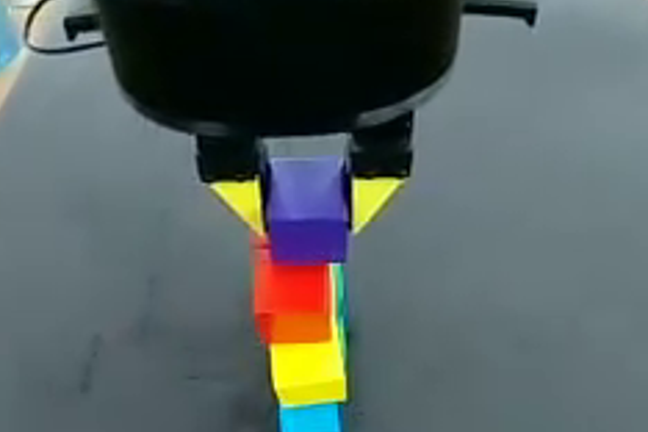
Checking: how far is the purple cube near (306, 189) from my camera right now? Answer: Looks like 223mm.
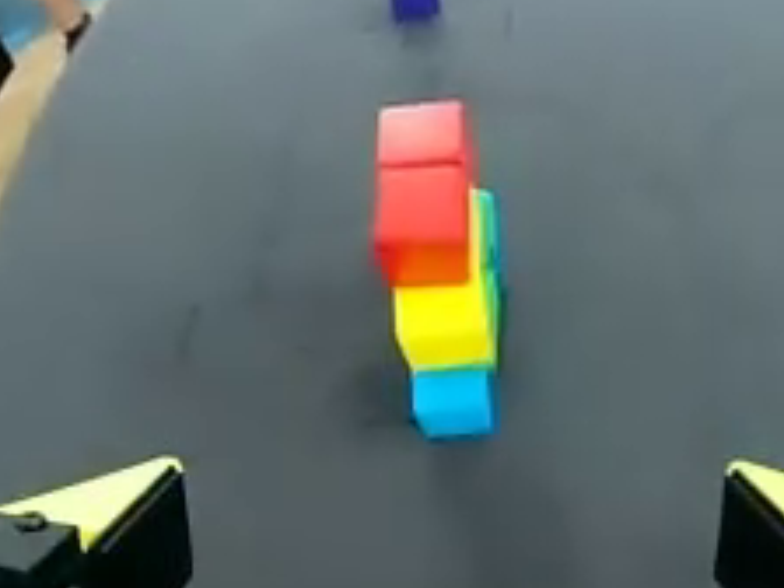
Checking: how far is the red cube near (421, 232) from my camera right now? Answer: Looks like 243mm.
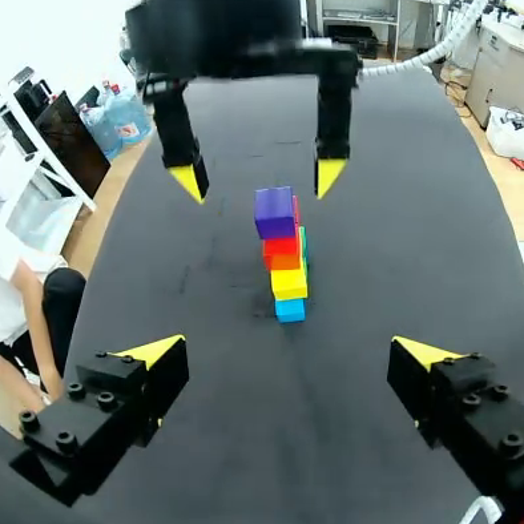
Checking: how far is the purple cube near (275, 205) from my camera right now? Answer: Looks like 223mm.
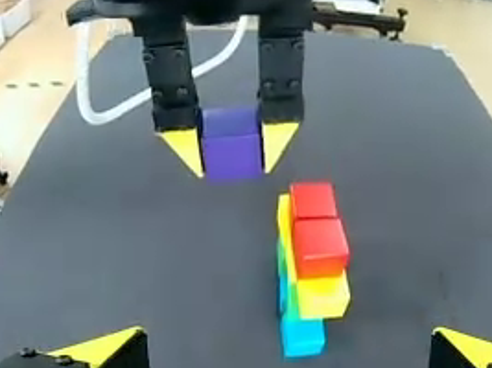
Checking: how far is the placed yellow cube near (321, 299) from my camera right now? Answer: Looks like 254mm.
